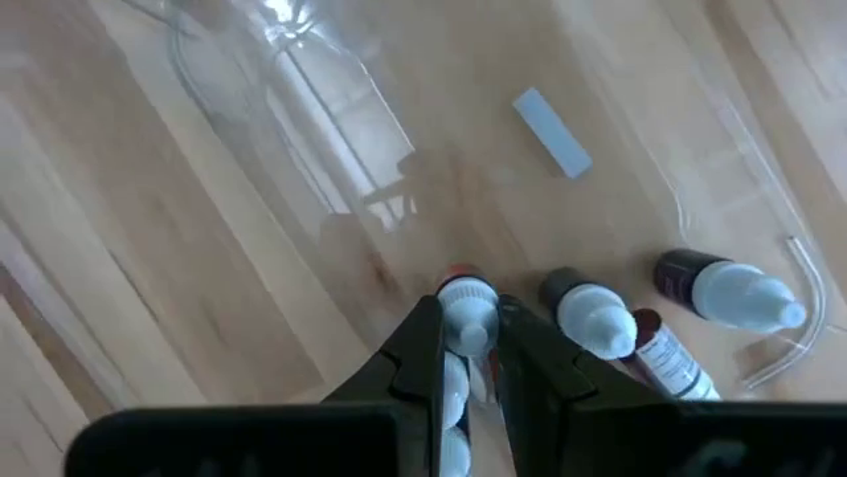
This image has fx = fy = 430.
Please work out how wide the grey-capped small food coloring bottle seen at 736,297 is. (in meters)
~0.017 meters.
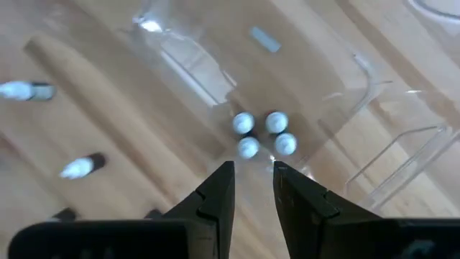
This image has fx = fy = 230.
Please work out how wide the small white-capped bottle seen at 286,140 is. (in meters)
~0.018 meters.
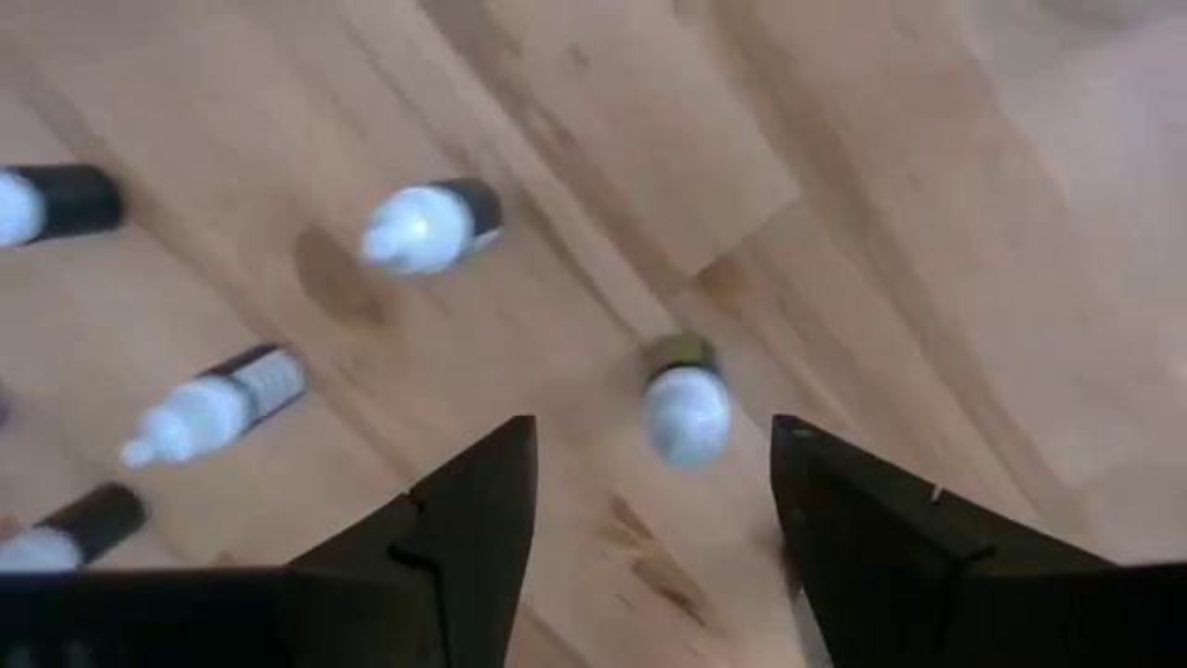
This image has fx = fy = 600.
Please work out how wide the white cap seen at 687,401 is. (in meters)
~0.017 meters.
